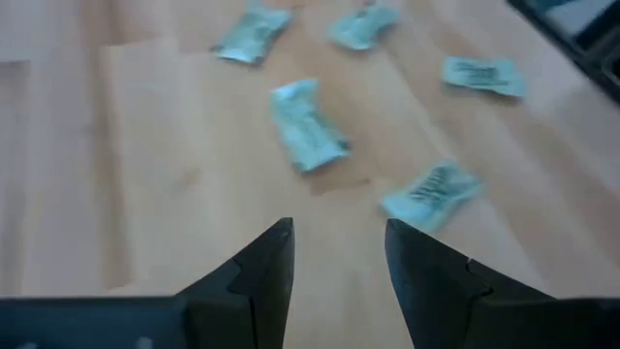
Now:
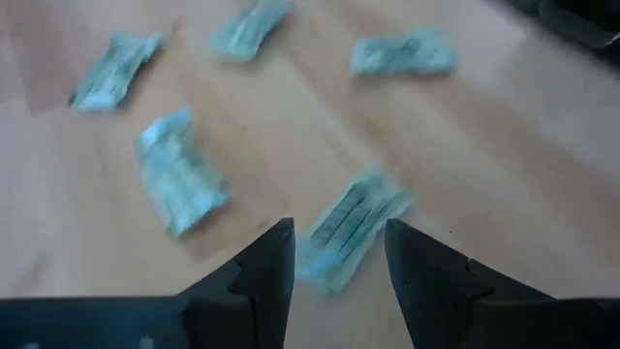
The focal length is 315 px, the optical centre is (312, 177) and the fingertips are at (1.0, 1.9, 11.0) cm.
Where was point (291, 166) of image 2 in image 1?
[389, 142]
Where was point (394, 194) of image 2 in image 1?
[468, 181]
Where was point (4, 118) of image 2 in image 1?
[160, 52]
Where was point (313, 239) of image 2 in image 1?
[407, 196]
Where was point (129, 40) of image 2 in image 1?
[261, 10]
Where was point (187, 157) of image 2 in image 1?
[315, 118]
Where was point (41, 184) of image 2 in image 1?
[193, 111]
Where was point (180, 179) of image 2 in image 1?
[308, 131]
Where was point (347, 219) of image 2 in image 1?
[433, 189]
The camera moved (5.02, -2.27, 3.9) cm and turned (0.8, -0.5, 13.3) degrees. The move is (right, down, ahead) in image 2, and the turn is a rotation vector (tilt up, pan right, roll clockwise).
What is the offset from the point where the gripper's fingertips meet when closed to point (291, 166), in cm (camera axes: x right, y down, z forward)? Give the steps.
In image 1: (389, 142)
Lens distortion: small
Corrected for the turn = (389, 142) rotated by (-0.8, 0.5, -13.3) degrees = (382, 129)
Shift in x = 382 - 291 = 91 px
Pixels from centre = 382 - 312 = 70 px
Depth = (focal length * move right - pixels from centre * move ahead) / shift = (315 * 5.02 - 70 * 3.9) / 91 = (1581.3 - 273) / 91 = 1308.3 / 91 = 14.4 cm
Right of the camera = (x - centre x) * depth / focal length = (291 - 312) * 14.4 / 315 = -1.0 cm
Down from the camera = (y - centre y) * depth / focal length = (166 - 177) * 14.4 / 315 = -0.5 cm
Offset = (right, down, depth) - fingertips = (-1.0, -0.5, 14.4) - (1.0, 1.9, 11.0) = (-2.0, -2.4, 3.4) cm
Is that point where the fingertips would close? no
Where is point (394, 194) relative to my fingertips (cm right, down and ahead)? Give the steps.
In image 1: (468, 181)
Lens distortion: small
Corrected for the turn = (468, 181) rotated by (-0.8, 0.5, -13.3) degrees = (469, 149)
Shift in x = 469 - 394 = 75 px
Pixels from centre = 469 - 312 = 157 px
Depth = (focal length * move right - pixels from centre * move ahead) / shift = (315 * 5.02 - 157 * 3.9) / 75 = (1581.3 - 612.3) / 75 = 969 / 75 = 12.9 cm
Right of the camera = (x - centre x) * depth / focal length = (394 - 312) * 12.9 / 315 = 3.4 cm
Down from the camera = (y - centre y) * depth / focal length = (194 - 177) * 12.9 / 315 = 0.7 cm
Offset = (right, down, depth) - fingertips = (3.4, 0.7, 12.9) - (1.0, 1.9, 11.0) = (2.4, -1.2, 1.9) cm
Is that point where the fingertips would close? no
